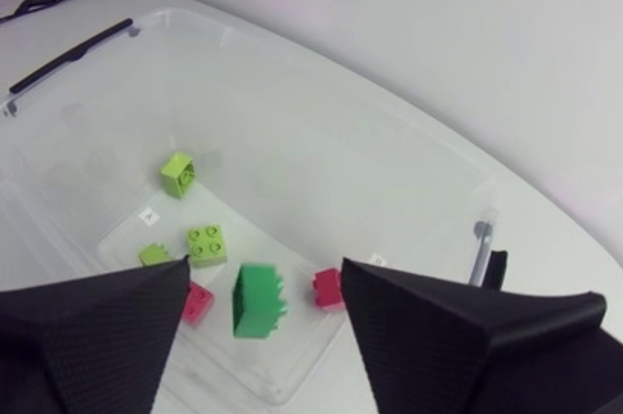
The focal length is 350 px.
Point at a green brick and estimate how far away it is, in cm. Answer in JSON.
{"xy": [207, 246], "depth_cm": 30.1}
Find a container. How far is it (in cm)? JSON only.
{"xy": [336, 178], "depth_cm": 24.8}
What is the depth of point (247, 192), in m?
0.32
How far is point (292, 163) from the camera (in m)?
0.27
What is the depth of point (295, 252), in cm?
33.1
